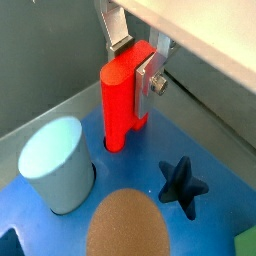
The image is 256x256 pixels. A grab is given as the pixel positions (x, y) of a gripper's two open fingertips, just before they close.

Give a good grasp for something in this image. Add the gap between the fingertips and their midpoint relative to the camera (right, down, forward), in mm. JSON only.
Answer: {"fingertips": [[11, 192], [114, 155]], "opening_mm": 80, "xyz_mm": [-47, 27, 123]}

